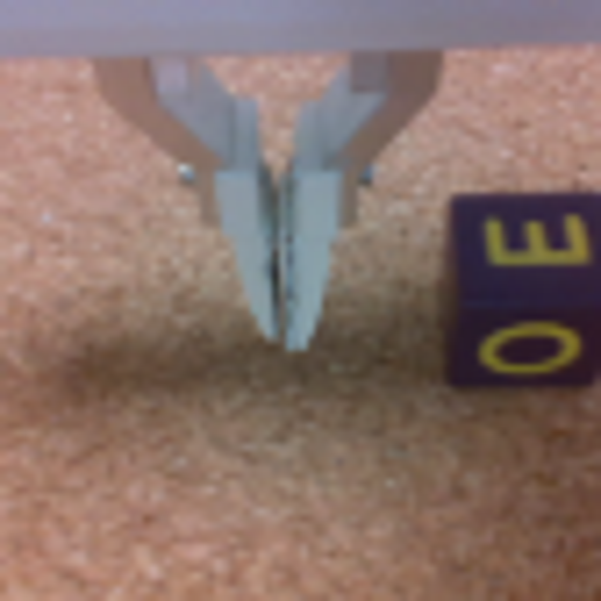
| the purple block distance from lens | 6.3 inches |
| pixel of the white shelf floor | no white shelf floor in this image |
